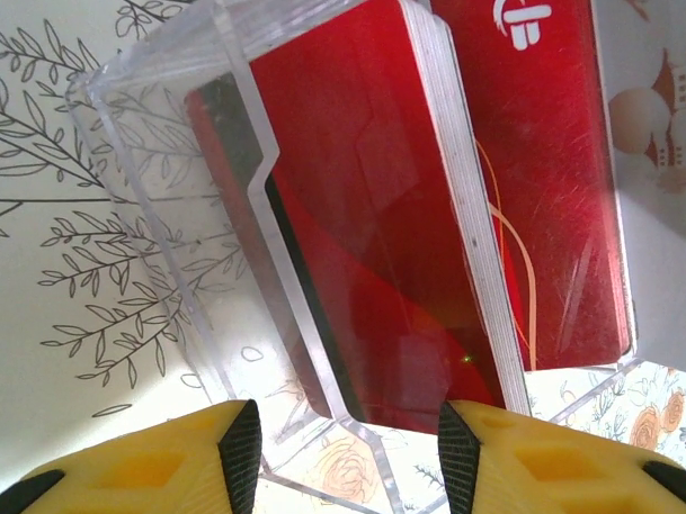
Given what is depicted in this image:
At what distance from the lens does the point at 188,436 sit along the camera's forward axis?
0.07 meters

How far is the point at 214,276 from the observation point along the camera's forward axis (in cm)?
10.8

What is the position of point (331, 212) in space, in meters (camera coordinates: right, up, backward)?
(-0.002, 0.009, -0.086)

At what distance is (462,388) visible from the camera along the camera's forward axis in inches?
3.51

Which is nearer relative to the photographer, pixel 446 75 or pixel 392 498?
pixel 446 75

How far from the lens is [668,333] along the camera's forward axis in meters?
0.10

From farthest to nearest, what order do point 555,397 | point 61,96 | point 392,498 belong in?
point 555,397, point 392,498, point 61,96

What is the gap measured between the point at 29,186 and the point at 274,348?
0.07 m

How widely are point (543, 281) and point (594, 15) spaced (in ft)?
0.17

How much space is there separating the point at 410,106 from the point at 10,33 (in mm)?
78

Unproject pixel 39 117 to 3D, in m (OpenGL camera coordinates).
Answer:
(-0.060, 0.028, -0.087)

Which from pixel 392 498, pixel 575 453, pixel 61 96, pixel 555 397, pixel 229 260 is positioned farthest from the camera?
pixel 555 397

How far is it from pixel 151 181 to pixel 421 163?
0.204 ft

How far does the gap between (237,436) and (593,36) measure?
0.317 feet

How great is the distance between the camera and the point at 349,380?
0.348 ft

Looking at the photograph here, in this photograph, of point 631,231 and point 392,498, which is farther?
point 392,498

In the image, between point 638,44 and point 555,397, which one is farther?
point 555,397

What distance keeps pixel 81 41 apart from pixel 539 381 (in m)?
0.20

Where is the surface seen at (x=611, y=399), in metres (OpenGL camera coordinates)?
(0.143, -0.076, -0.231)

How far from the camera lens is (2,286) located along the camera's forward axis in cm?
8.6

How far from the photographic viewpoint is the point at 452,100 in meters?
0.07

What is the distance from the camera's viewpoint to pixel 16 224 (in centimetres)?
8.6

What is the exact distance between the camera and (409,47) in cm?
6.5
